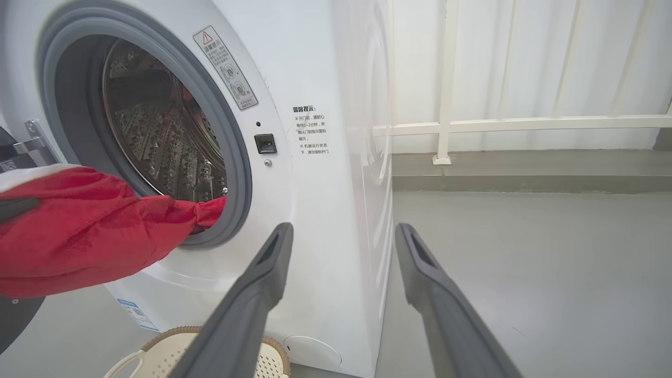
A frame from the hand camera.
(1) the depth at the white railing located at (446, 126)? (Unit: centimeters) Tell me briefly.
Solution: I'd estimate 111 cm.
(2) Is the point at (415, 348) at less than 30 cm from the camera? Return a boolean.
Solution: False
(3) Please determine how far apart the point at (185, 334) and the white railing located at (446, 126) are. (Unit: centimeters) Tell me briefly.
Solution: About 116 cm, straight-line.
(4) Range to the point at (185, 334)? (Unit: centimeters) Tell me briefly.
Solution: The point at (185, 334) sits about 49 cm away.
